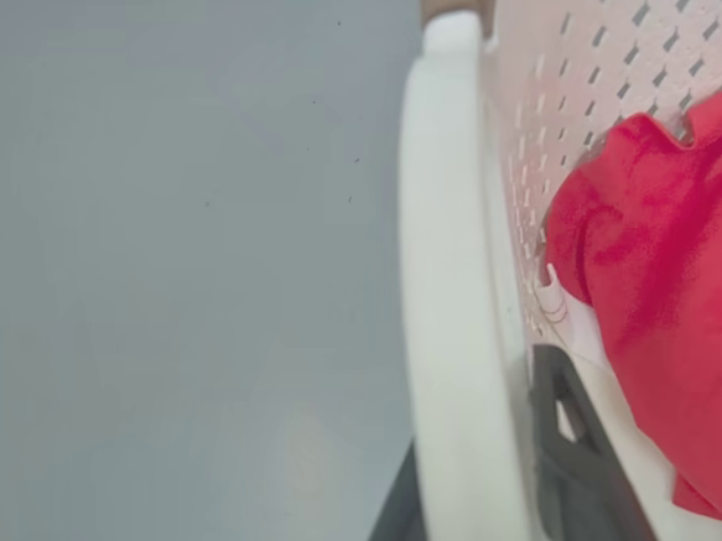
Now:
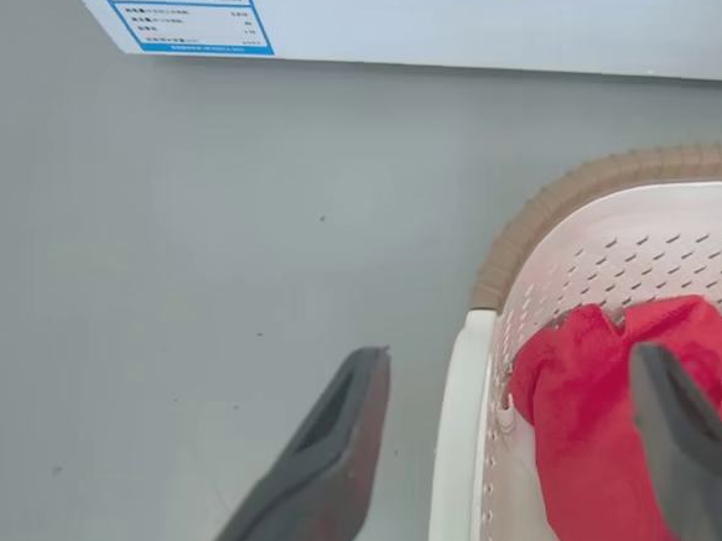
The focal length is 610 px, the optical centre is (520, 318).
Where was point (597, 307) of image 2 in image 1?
[647, 118]
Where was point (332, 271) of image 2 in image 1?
[283, 168]
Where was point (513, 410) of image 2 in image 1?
[558, 286]
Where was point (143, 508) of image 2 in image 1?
[110, 517]
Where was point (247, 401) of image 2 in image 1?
[210, 356]
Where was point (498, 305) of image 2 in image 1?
[472, 9]
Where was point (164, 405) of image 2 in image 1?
[108, 383]
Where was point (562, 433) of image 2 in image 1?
[633, 304]
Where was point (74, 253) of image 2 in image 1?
out of view
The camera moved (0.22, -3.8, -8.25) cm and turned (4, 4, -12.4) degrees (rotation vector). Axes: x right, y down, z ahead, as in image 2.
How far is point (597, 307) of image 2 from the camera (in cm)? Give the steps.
Same point in image 1: (647, 118)
Lens distortion: small
Without the rotation = (647, 118) rotated by (-4, -4, 12.4) degrees = (636, 192)
Parallax in y = 192 − 307 = -115 px
Pixels from centre = 192 − 318 = -126 px
Depth = (focal length × move down − pixels from centre × move ahead) / parallax = (610 × (-3.8) − (-126) × (-8.25)) / (-115) = (-2318 − 1039.5) / (-115) = -3357.5 / (-115) = 29.2 cm
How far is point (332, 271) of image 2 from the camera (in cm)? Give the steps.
Same point in image 1: (283, 168)
Lens distortion: small
Without the rotation = (283, 168) rotated by (-4, -4, 12.4) degrees = (272, 156)
Parallax in y = 156 − 271 = -115 px
Pixels from centre = 156 − 318 = -162 px
Depth = (focal length × move down − pixels from centre × move ahead) / parallax = (610 × (-3.8) − (-162) × (-8.25)) / (-115) = (-2318 − 1336.5) / (-115) = -3654.5 / (-115) = 31.8 cm
